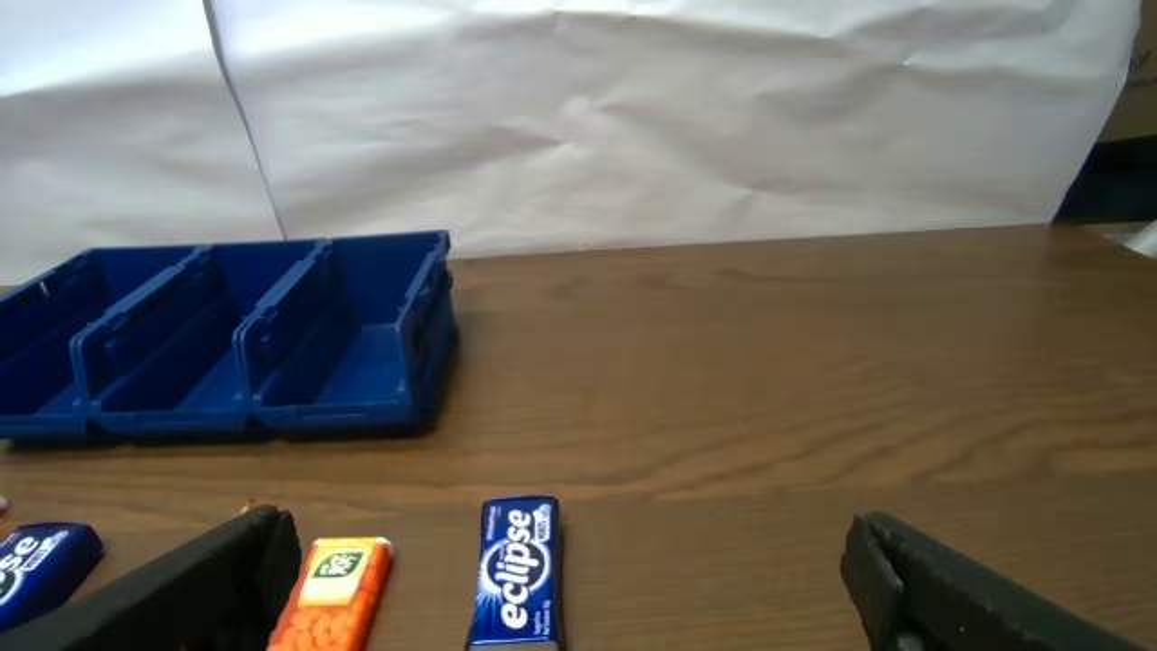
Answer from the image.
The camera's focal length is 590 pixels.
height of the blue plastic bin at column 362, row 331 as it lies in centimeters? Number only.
8.1
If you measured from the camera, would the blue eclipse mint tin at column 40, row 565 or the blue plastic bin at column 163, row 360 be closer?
blue eclipse mint tin
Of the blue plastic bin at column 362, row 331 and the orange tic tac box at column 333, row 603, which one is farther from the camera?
blue plastic bin
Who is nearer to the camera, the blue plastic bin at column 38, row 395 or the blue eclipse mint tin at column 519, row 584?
blue eclipse mint tin
